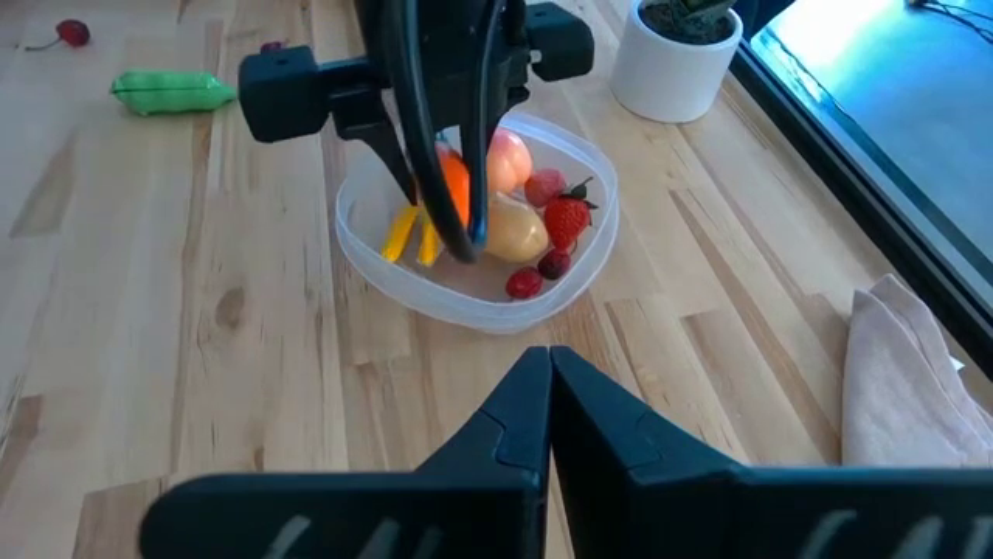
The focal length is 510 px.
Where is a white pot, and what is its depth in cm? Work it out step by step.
Position in the image: (667, 76)
Edges: (621, 45), (724, 74)
Span in pixels = √((724 - 621)² + (74 - 45)²) = 107 px
Real span ≈ 9.9 cm
Distance from the camera = focal length · real span / span in pixels = 510 · 9.9 / 107 = 47.2 cm
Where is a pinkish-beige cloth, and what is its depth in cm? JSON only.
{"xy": [916, 424], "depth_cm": 30.6}
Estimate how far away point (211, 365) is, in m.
0.305
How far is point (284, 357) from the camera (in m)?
0.311
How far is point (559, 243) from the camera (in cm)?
35.5
